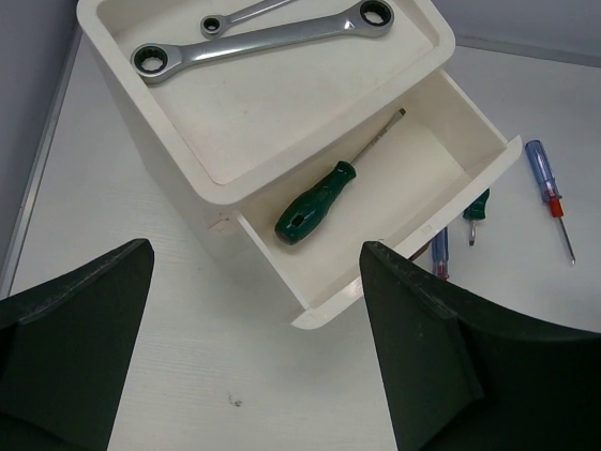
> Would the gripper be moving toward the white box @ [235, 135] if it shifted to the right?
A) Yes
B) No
B
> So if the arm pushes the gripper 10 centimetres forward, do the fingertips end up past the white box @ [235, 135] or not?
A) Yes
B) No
B
